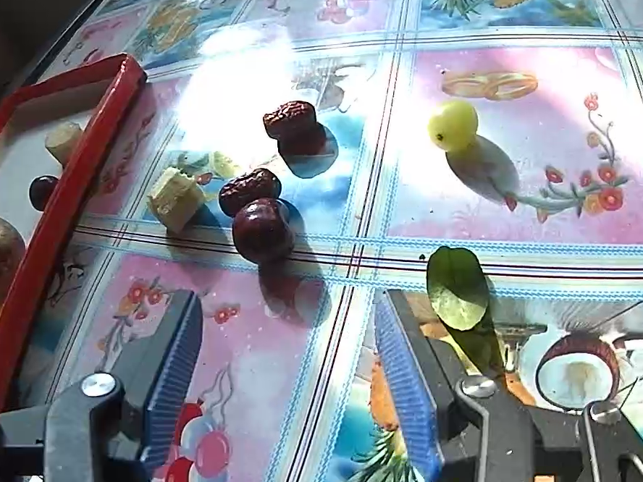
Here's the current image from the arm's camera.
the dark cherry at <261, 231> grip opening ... 25 mm
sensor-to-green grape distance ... 189 mm
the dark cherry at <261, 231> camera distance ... 191 mm
